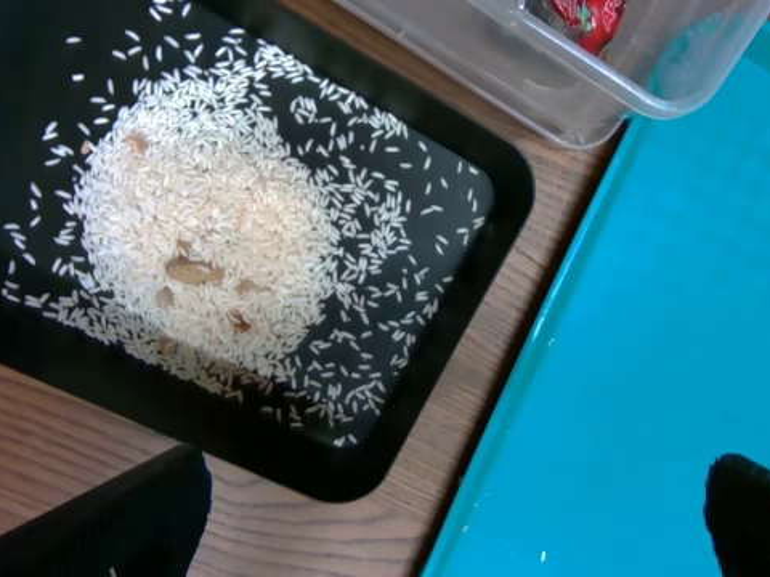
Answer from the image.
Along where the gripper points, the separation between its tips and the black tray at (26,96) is 17.9 centimetres.
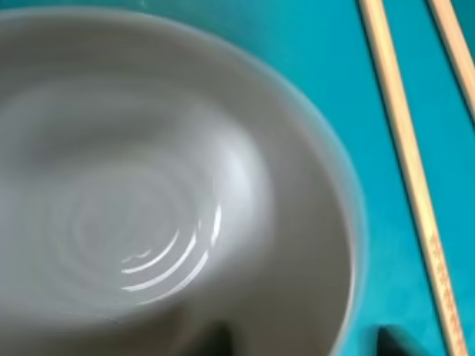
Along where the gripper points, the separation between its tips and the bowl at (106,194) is 4.8 centimetres.
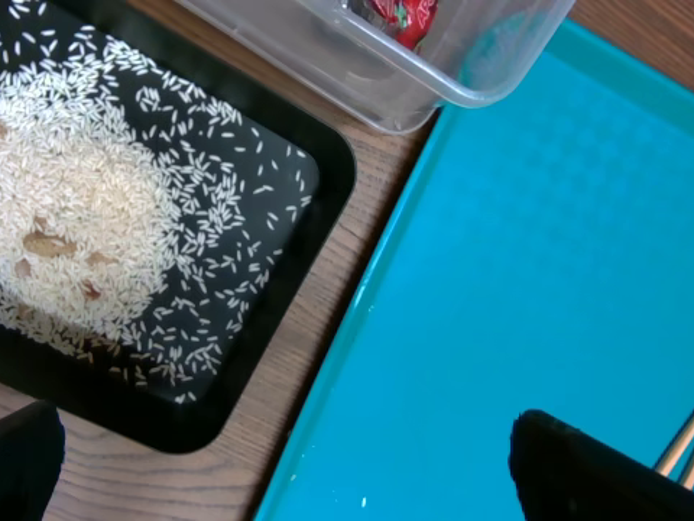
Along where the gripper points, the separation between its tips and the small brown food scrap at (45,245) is 15.9 centimetres.
